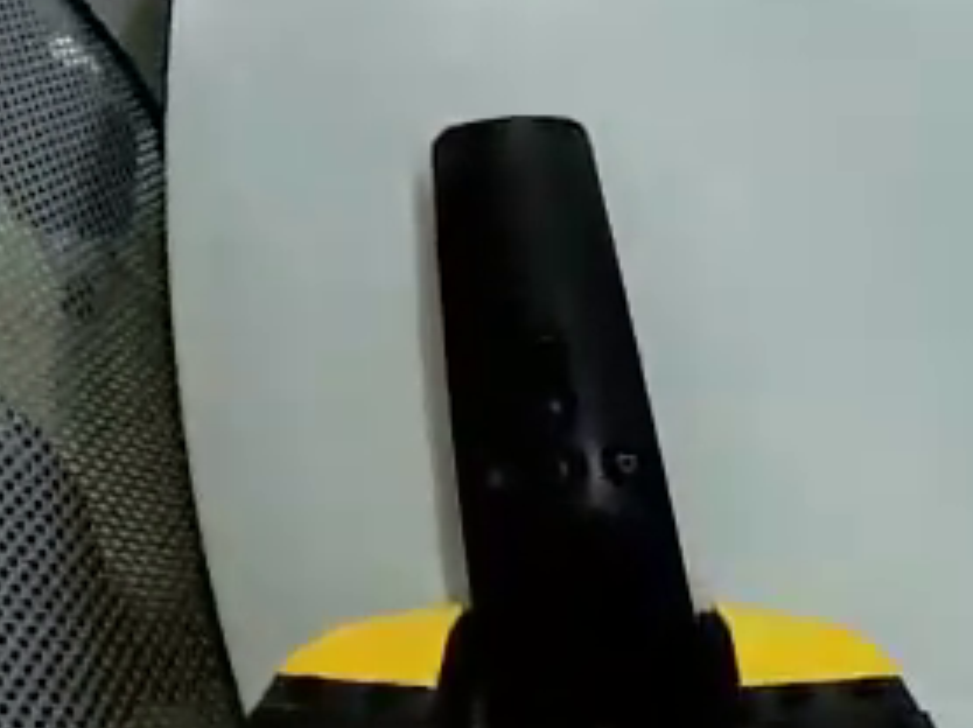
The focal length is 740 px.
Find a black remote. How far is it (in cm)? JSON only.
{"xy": [607, 684], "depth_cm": 10.9}
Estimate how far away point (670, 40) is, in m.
0.21
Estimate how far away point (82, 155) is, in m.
0.17
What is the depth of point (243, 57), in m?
0.20
